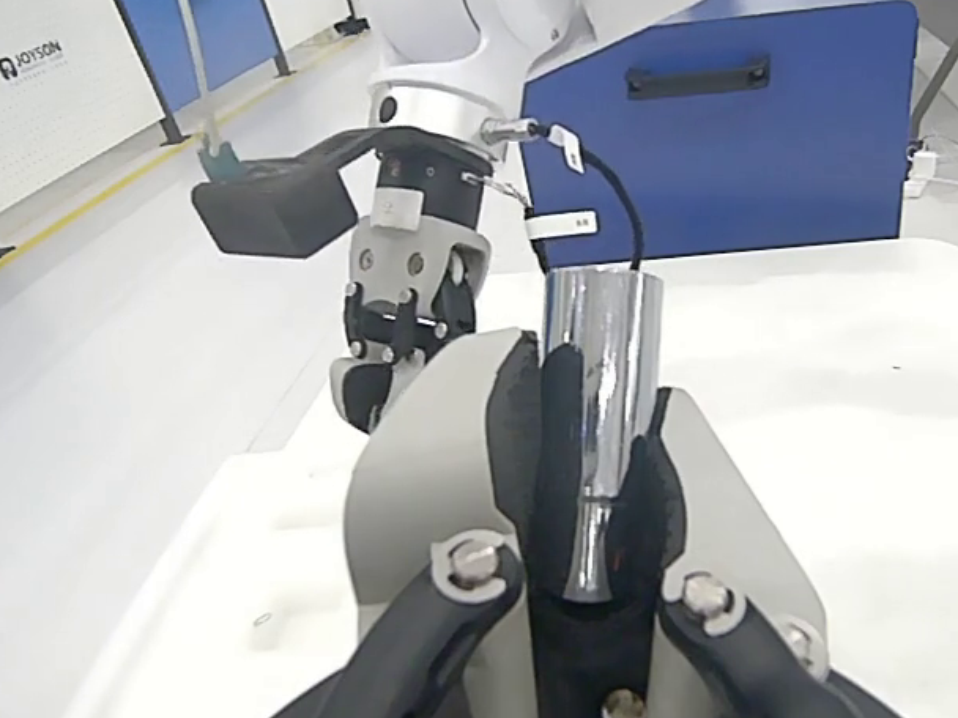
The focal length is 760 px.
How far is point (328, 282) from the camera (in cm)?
233.6
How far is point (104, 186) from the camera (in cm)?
364.6
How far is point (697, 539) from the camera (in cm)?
9.6
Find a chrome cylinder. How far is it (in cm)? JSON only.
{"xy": [604, 314], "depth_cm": 12.5}
